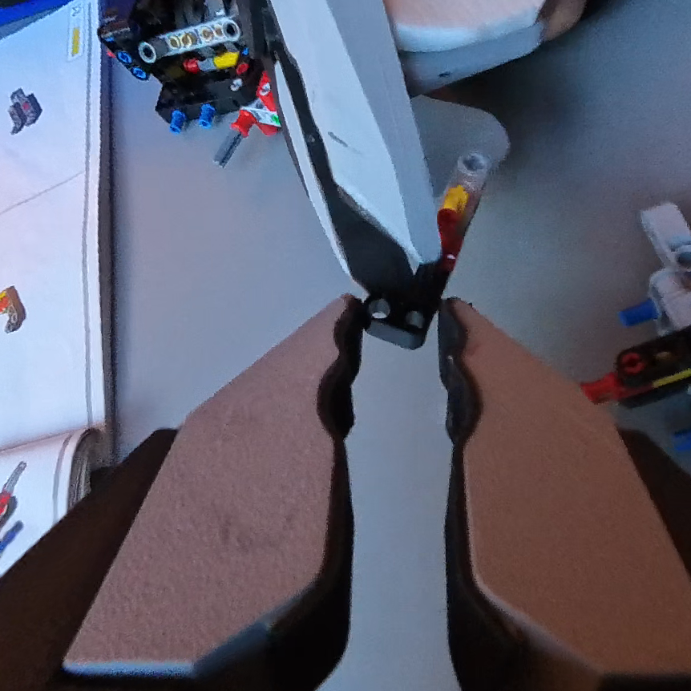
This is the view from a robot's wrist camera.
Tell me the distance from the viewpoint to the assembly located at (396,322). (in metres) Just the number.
0.142
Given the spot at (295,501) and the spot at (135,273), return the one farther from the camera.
spot at (135,273)
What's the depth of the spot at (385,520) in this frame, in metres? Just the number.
0.182
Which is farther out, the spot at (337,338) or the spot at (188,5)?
spot at (188,5)
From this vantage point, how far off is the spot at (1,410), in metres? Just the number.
0.261
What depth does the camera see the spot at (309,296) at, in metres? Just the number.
0.226
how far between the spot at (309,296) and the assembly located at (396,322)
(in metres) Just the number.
0.089
